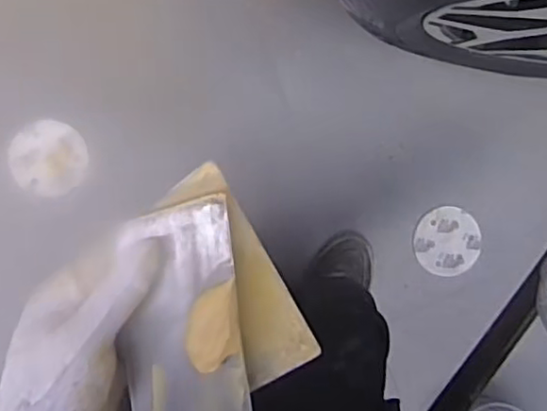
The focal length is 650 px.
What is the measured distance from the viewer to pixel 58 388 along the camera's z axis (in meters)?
0.370

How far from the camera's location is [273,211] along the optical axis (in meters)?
1.169

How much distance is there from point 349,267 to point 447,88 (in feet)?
1.155

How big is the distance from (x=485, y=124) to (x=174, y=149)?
1.796 ft

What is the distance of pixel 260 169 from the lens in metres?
1.165

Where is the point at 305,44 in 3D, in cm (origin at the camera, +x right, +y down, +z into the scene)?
(5.3, -27.2, 109.2)

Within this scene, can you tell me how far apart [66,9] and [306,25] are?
390mm

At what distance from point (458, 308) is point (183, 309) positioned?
2.800ft

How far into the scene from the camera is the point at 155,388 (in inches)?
16.20

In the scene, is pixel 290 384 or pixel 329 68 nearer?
pixel 290 384

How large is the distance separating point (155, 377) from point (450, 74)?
0.844 meters

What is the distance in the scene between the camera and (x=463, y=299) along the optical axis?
1.153 meters

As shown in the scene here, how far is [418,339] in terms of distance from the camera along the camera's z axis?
3.802 feet

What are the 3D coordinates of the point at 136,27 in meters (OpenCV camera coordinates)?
(-0.226, -0.293, 1.080)

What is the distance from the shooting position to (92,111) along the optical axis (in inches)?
44.41

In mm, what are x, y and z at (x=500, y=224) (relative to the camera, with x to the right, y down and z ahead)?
(403, 34, 1143)

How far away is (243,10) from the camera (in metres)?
1.078

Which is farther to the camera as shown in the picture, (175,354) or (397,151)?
(397,151)

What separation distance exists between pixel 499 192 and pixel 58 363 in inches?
36.66

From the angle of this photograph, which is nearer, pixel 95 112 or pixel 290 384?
pixel 290 384

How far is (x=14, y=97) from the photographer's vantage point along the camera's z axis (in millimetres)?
1110

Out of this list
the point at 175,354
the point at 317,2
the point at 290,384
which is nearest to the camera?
the point at 175,354

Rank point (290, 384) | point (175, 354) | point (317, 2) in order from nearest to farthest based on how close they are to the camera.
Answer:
point (175, 354) < point (290, 384) < point (317, 2)
